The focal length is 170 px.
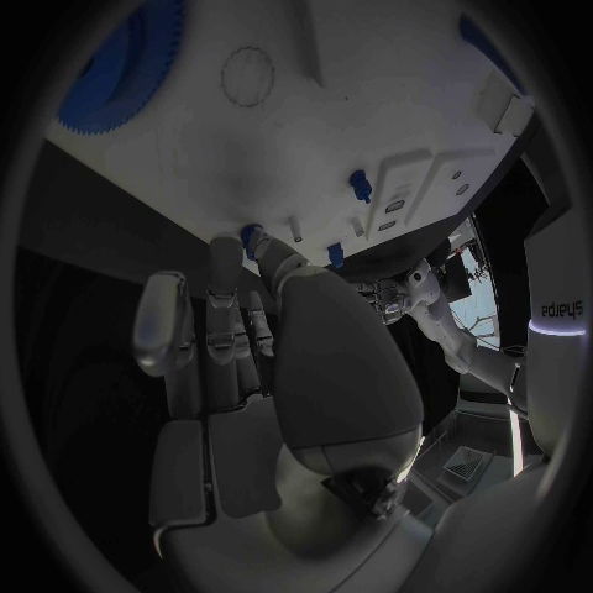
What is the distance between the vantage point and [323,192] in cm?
12.5

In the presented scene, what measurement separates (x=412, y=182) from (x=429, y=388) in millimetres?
1396

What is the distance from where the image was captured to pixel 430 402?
2.944ft

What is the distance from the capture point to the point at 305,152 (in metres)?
0.09

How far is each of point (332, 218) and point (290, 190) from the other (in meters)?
0.06

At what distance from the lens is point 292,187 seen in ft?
0.37

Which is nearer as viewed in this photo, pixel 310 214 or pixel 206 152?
pixel 206 152

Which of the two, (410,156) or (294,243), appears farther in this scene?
(294,243)

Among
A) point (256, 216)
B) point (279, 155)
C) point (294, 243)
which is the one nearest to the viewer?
point (279, 155)

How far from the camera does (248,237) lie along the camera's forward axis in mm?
129

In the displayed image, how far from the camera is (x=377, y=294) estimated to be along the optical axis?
323 mm

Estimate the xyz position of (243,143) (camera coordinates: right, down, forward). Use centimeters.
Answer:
(-2.6, -6.7, 7.3)

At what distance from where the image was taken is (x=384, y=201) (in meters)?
0.14

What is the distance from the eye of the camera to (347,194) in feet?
0.44

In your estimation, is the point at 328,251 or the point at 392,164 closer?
the point at 392,164

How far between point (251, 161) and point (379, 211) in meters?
0.14

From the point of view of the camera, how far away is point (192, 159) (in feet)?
0.23

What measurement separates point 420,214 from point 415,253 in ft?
0.92

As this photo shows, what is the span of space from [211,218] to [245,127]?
63 mm

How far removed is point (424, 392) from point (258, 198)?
147.3 cm

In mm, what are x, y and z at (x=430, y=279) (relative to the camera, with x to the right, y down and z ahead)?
(307, -30, 293)

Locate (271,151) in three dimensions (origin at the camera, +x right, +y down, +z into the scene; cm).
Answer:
(-1.3, -6.8, 8.2)

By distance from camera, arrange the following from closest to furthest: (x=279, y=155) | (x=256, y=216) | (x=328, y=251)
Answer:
(x=279, y=155) < (x=256, y=216) < (x=328, y=251)
